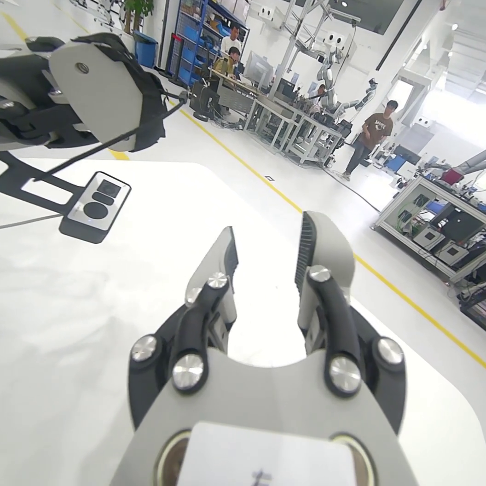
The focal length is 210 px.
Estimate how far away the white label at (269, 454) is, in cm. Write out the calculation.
Physical span ≈ 3.6 cm
Edges: (186, 454), (351, 454)
Apparent span = 351 − 186 = 165 px
Depth = focal length × physical span ÷ apparent span = 210 × 3.6 ÷ 165 = 4.6 cm
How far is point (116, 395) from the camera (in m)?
0.229
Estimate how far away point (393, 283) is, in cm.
210.3
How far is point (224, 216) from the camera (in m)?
0.579
